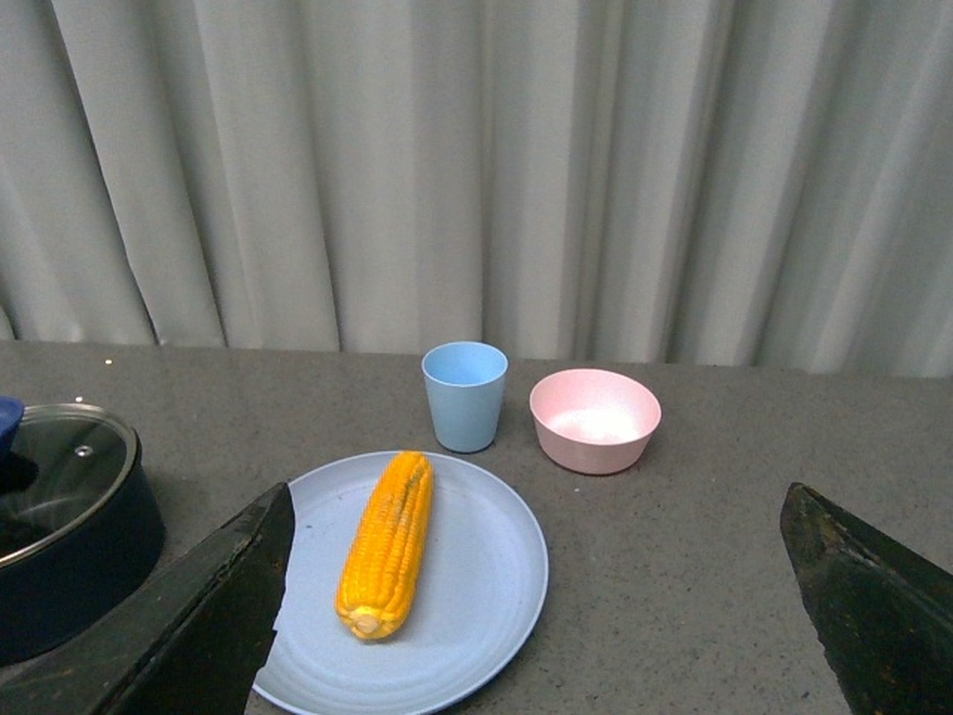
1. How far away is the corn from the hand's fingertips in mm? A rough figure will do.
It's 305 millimetres.
2. Estimate how far the pot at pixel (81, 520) sits to the left or right of the gripper tips. (Unit: mm) A rough figure will do.
About 254 millimetres left, I think.
3. how far is the pot in front of gripper along the direction its pointing
(Unit: mm) A rough figure will do.
The pot: 190 millimetres.
4. Tell me whether the pot is above or below the gripper axis in the wrist view, and how far. (Unit: mm) A rough figure will do.
I'd say 197 millimetres down.
